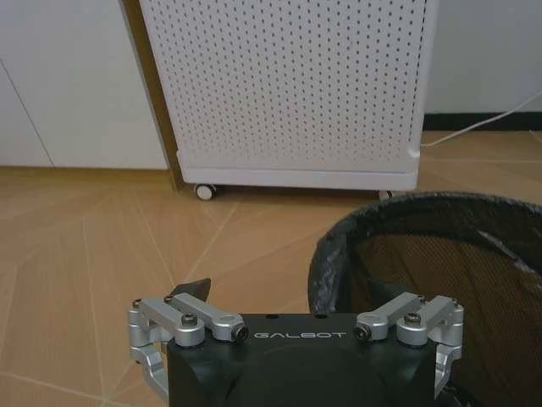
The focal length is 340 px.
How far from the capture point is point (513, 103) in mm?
1036

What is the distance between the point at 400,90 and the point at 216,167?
443 millimetres

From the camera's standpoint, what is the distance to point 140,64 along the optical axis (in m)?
0.76

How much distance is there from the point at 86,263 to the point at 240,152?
1.383ft

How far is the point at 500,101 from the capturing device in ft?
3.42

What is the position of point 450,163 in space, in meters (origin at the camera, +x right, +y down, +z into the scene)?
(0.516, -0.131, 0.959)

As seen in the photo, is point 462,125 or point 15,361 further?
point 462,125

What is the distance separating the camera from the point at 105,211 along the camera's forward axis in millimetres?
914

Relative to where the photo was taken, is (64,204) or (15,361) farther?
(64,204)

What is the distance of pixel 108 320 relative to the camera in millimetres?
585

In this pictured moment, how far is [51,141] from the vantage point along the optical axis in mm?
942

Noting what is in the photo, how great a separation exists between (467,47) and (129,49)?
94.6cm

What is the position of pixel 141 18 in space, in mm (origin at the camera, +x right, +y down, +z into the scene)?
(-288, -422, 732)

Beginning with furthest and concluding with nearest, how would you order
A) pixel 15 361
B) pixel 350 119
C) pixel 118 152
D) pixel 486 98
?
pixel 486 98 > pixel 118 152 > pixel 350 119 > pixel 15 361

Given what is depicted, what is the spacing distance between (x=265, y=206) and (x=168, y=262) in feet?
0.92

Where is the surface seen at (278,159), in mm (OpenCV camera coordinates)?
(15, -112, 766)

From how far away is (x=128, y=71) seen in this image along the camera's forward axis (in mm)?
769

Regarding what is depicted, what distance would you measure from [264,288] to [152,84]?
0.55 metres

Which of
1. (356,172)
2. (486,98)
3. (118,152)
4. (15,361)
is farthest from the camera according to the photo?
(486,98)

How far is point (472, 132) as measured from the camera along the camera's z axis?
1106mm

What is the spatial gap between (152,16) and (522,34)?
99.5 cm

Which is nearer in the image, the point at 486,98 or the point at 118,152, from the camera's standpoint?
the point at 118,152

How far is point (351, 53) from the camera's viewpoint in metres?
0.61
